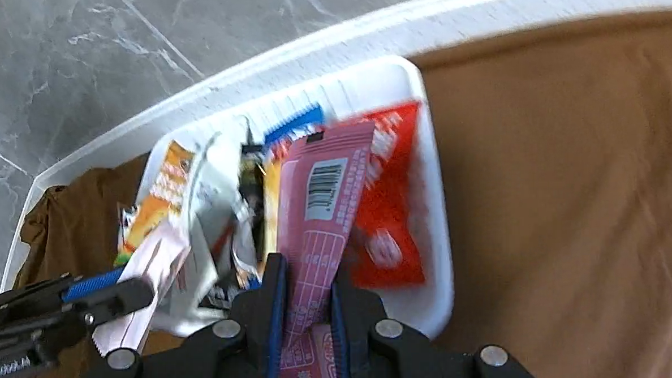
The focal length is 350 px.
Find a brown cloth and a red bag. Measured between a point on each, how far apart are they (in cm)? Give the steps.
Brown cloth: at (596, 148), depth ≈ 16.0 cm
Red bag: at (386, 253), depth ≈ 17.8 cm
Difference in the image plane ≈ 15.0 cm
Depth difference = 17.8 - 16.0 = 1.8 cm
Straight-line distance = √(difference in the image plane² + depth difference²) = √(15.0² + 1.8²) = 15.1 cm
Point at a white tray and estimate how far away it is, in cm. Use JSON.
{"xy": [373, 84], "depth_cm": 25.7}
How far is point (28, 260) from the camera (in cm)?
41.8
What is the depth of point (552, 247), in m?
0.155
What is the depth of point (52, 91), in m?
0.312
